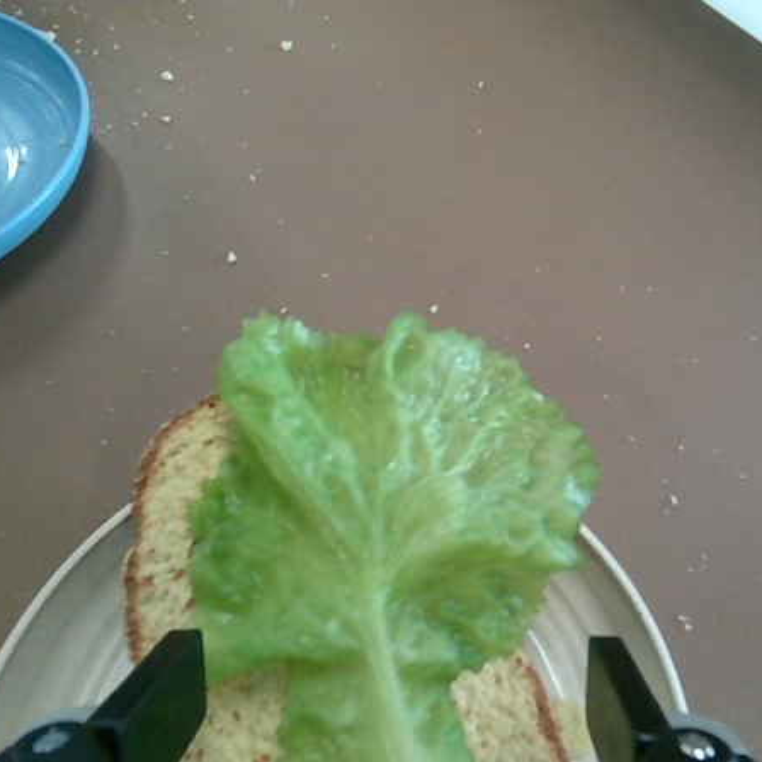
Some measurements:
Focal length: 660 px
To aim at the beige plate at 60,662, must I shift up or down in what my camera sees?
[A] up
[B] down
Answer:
B
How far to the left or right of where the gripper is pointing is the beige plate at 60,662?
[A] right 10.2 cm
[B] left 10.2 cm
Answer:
B
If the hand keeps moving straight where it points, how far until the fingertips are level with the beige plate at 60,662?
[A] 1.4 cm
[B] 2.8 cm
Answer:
B
